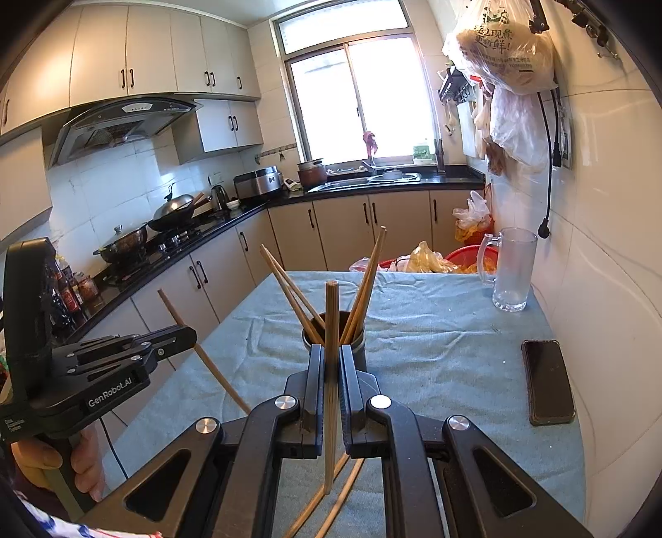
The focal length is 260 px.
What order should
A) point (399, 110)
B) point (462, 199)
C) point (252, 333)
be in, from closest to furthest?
point (252, 333) → point (462, 199) → point (399, 110)

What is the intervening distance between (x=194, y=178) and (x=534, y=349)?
214.0 cm

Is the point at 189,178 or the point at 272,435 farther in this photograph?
the point at 189,178

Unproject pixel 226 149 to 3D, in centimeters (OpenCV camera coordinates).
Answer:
(-76.0, -103.5, 161.4)

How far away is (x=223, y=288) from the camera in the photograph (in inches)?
53.03

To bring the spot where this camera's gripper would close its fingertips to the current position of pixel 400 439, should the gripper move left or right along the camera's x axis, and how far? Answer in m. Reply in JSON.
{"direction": "right", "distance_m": 0.020}

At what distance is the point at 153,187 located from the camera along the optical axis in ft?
4.345

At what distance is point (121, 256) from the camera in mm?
926

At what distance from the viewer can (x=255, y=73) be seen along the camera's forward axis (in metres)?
1.588

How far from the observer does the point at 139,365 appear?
0.373ft

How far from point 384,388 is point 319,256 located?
1485 millimetres

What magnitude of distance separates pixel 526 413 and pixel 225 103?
2250 millimetres

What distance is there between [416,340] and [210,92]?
6.151ft

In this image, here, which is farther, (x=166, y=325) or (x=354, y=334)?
(x=166, y=325)

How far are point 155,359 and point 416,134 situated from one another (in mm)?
2098

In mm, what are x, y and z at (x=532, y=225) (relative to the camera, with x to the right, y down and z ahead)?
(651, -191, 590)

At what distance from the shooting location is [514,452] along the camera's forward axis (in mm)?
192

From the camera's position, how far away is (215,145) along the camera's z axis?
57.90 inches

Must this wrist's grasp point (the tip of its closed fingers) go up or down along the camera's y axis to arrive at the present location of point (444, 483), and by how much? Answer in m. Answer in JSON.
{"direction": "down", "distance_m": 0.020}

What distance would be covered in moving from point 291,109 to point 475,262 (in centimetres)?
187.7

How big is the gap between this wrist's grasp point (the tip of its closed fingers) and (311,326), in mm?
206

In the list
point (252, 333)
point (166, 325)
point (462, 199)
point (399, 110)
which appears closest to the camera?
point (252, 333)

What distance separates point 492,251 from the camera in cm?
80.0

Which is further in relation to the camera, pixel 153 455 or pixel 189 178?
pixel 189 178

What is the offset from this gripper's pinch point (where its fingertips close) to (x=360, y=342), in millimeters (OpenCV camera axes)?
(41, 35, 182)

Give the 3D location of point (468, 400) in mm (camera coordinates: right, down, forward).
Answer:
(195, 157, 284)

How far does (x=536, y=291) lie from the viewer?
1.928 ft
